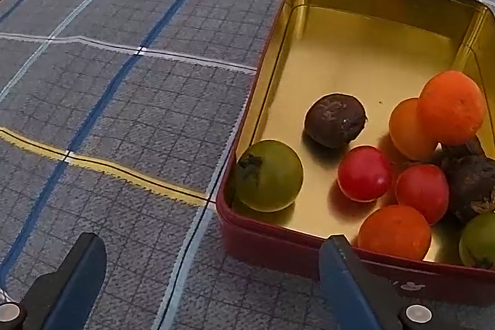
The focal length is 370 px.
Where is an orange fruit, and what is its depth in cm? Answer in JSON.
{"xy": [452, 108], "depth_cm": 15.9}
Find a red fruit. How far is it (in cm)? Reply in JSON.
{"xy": [366, 172], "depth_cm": 18.1}
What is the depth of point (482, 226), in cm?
14.9
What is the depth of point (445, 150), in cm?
18.9
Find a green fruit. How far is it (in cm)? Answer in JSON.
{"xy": [267, 178], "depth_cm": 17.6}
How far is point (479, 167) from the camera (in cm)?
16.0
